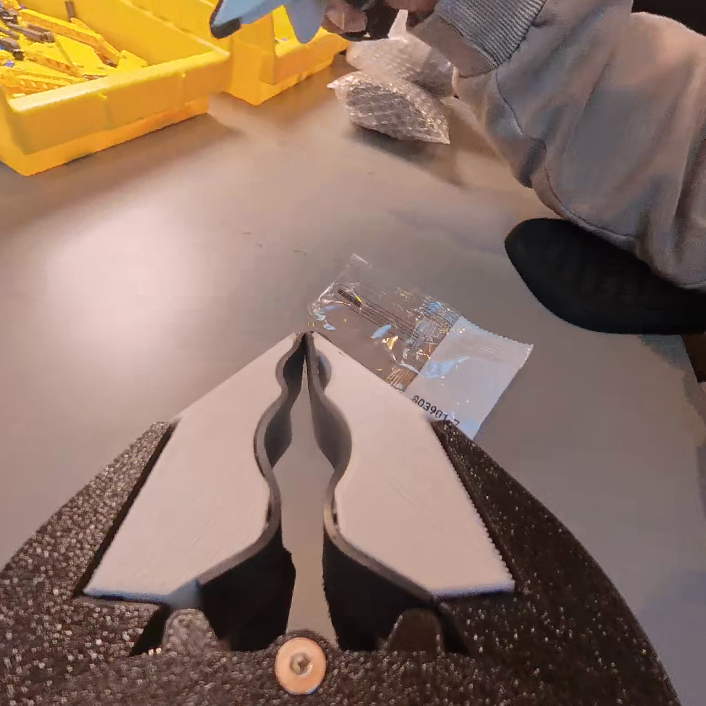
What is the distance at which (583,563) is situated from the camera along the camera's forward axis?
69 millimetres

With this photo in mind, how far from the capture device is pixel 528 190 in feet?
1.652

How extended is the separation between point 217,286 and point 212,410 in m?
0.196

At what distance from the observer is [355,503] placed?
0.251 ft

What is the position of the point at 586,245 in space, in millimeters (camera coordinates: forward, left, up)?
(408, -194, 88)

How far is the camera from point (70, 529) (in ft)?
0.218

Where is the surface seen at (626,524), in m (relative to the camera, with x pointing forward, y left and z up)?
(0.252, -0.148, -0.096)

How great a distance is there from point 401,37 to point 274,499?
507 millimetres

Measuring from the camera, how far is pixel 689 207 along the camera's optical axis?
0.357 meters

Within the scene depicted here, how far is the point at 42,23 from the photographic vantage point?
0.388 meters

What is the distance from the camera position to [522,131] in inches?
13.71

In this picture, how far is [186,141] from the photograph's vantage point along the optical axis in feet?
1.235

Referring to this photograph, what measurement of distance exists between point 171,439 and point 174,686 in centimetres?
4.9

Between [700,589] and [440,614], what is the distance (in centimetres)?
25.8

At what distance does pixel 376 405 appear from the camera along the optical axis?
10.3cm

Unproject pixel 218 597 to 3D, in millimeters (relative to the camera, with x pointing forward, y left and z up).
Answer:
(62, 20, -37)
